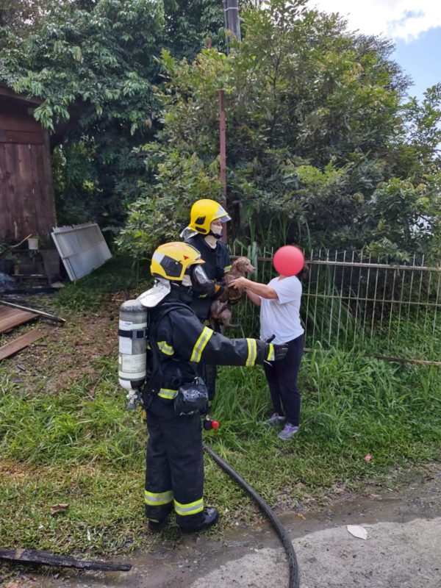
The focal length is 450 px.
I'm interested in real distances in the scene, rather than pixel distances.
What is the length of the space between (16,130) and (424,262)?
6.95 meters

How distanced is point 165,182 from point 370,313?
9.07 feet

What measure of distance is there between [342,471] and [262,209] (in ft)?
8.88

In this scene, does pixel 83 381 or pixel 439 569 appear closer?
pixel 439 569

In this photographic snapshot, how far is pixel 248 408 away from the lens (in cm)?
408

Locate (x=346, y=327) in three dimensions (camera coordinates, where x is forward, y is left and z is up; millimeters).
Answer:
(4828, -1360, -361)

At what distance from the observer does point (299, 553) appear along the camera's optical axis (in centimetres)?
266

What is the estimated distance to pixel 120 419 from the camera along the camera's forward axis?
3.88 m

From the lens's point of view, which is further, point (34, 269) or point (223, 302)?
point (34, 269)

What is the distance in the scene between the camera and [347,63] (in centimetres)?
479

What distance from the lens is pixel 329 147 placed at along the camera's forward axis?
5.11 m

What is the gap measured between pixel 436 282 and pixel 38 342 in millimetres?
4685

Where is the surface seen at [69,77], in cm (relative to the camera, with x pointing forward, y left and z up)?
(714, 241, 345)

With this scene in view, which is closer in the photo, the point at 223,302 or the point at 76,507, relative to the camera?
the point at 76,507

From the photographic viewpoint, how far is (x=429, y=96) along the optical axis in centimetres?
541

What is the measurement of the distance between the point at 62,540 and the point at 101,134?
705 cm

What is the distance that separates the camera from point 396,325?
195 inches

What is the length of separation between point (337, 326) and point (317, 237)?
1.02 m

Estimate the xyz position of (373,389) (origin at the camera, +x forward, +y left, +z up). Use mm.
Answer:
(4246, -1448, -903)

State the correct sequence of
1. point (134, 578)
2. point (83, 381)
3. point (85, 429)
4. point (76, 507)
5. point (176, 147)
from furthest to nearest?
1. point (176, 147)
2. point (83, 381)
3. point (85, 429)
4. point (76, 507)
5. point (134, 578)

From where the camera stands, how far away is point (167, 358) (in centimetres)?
257

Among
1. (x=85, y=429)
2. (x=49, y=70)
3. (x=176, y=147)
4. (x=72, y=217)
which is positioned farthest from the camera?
(x=72, y=217)

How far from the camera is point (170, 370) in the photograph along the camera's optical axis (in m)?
2.59
